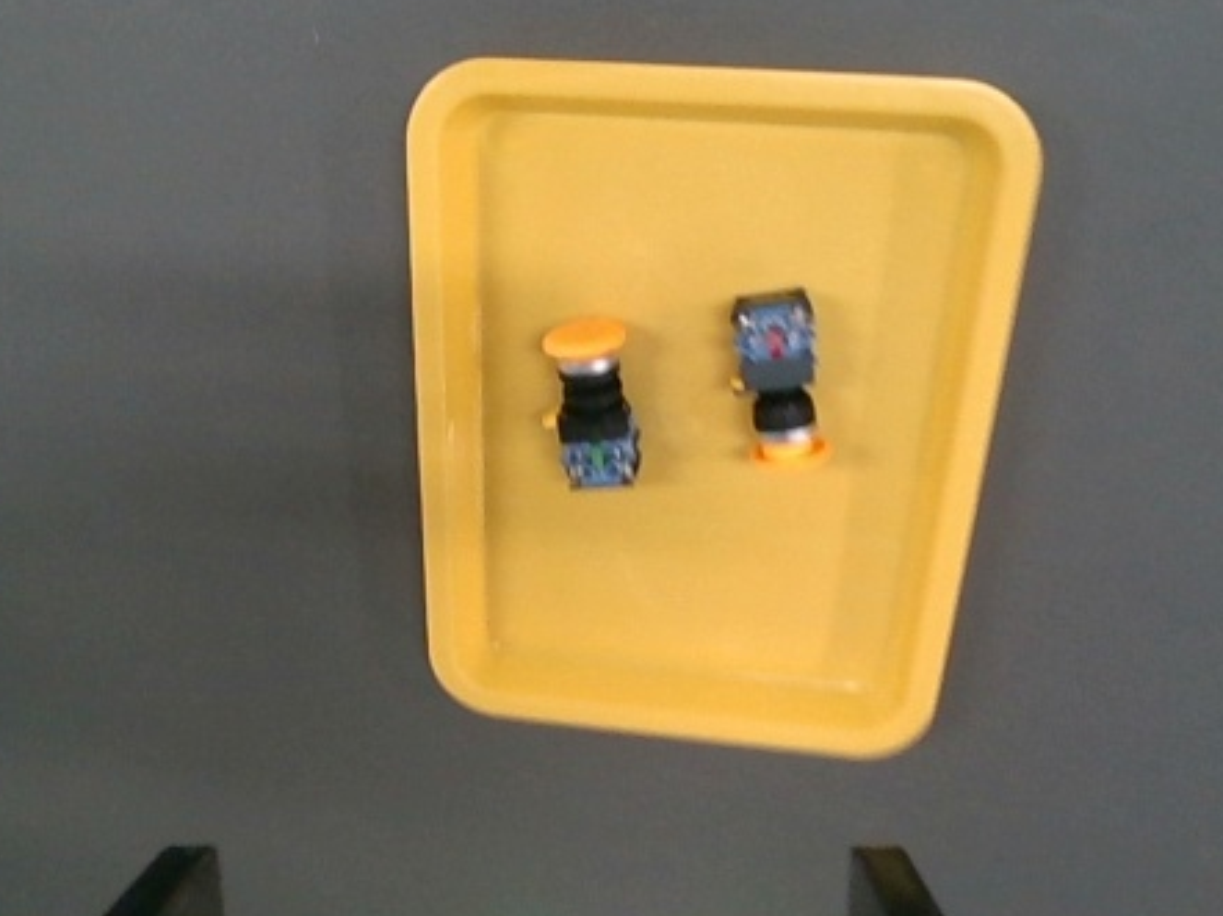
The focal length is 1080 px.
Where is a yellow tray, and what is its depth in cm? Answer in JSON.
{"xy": [693, 626], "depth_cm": 57.8}
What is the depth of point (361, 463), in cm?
57.1
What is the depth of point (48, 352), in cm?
57.1
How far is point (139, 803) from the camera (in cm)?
69.9
